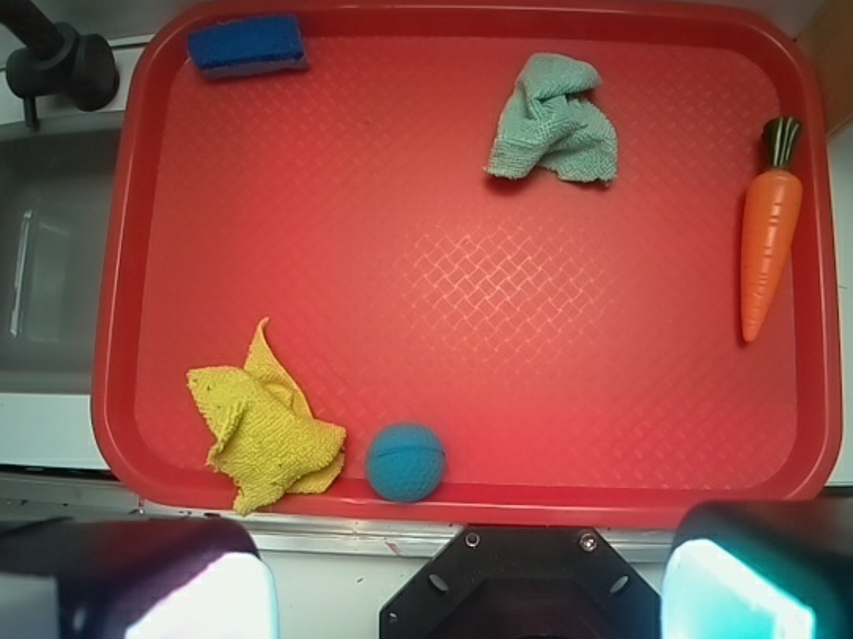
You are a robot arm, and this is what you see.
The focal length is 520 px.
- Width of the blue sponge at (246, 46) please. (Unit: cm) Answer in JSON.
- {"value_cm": 3.4}
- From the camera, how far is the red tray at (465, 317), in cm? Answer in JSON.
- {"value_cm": 29.2}
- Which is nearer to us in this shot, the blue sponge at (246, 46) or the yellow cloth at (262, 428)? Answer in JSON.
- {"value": "yellow cloth"}
